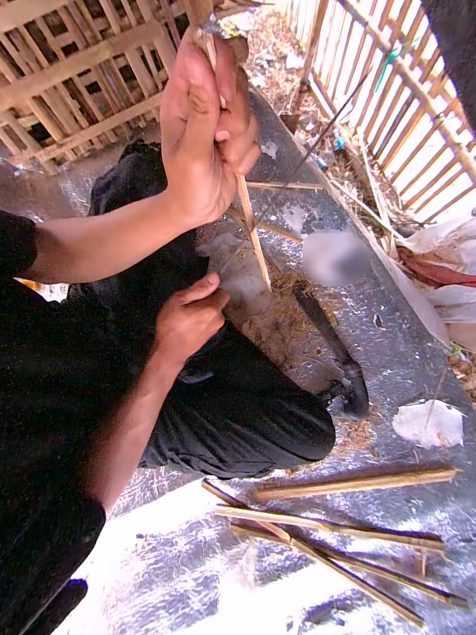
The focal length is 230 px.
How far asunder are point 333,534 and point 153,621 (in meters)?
0.416

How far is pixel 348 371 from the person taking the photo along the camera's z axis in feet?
1.946

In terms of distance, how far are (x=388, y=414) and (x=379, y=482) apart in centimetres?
15.4

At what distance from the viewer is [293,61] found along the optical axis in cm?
169.9

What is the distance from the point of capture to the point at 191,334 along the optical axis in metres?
0.328

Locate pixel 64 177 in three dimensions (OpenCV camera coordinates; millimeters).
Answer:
(-552, -446, 746)

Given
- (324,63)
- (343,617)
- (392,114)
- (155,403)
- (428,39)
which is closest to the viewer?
(155,403)

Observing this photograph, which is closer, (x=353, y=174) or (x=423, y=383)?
(x=423, y=383)

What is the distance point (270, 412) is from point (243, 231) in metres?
0.478

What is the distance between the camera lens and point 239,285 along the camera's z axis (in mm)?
645

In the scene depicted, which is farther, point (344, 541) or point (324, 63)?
point (324, 63)

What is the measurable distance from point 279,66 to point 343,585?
2.623m

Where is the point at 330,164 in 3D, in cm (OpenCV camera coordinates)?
(56.6, -93.9, 143.2)

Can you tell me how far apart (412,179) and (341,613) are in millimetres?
1739

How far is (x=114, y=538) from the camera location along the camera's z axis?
0.537 m

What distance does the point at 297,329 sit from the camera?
24.25 inches

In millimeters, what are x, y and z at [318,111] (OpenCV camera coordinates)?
(529, -1344, 1529)

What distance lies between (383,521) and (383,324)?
0.457 metres

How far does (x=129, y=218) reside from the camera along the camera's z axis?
0.264m

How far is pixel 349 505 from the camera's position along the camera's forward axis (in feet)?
1.786

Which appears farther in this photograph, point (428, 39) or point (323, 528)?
point (428, 39)

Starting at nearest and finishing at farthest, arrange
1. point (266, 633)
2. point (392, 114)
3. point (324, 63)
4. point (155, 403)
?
point (155, 403)
point (266, 633)
point (392, 114)
point (324, 63)

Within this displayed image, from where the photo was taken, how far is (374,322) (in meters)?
0.611
